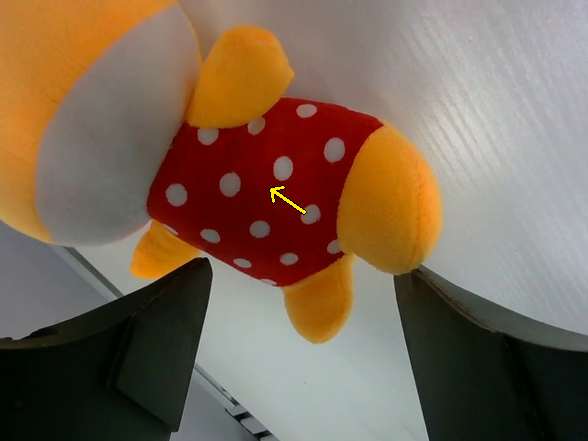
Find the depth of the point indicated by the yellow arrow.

Around 11.3 cm.

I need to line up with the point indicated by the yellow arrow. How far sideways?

Roughly 1.0 cm to the left for the point indicated by the yellow arrow.

